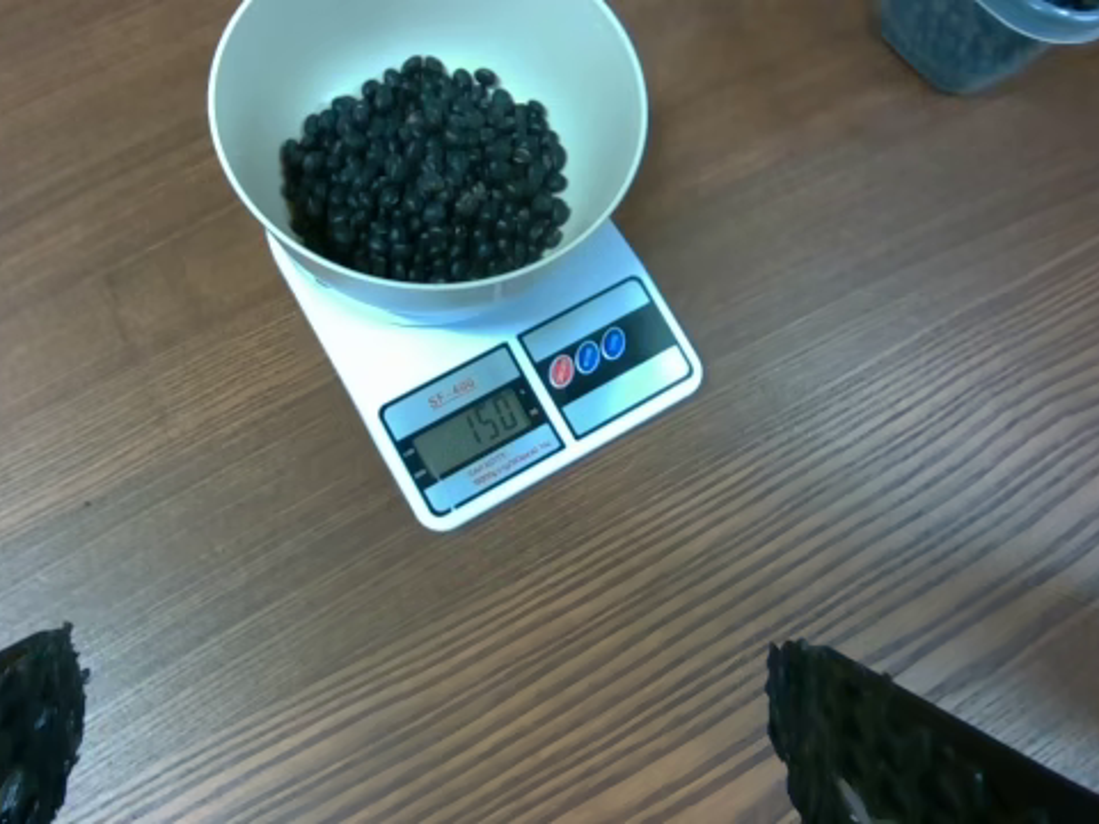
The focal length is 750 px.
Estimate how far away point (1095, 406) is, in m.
0.371
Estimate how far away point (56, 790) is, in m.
0.091
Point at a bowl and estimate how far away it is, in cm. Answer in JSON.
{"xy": [301, 46], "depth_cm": 31.9}
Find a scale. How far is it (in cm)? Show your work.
Location: (500, 392)
Edge pixels: (349, 391), (625, 242)
Apparent size = sqrt((625 - 349)^2 + (391 - 242)^2) = 314 px
True size: about 14.9 cm
Depth = focal length * true size / apparent size = 750 * 14.9 / 314 = 35.6 cm
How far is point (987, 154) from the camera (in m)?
0.410
